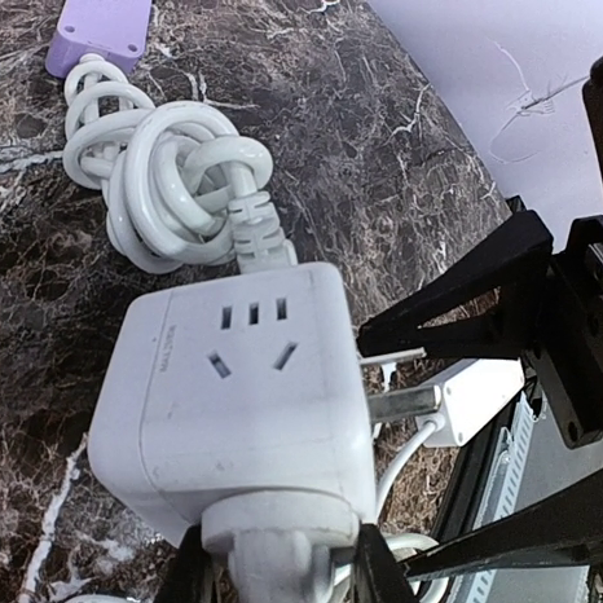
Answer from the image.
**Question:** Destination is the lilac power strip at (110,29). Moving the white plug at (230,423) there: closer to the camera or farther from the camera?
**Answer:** Farther

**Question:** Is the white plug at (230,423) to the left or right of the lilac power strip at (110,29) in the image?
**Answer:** Right

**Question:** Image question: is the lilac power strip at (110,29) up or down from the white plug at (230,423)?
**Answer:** Up

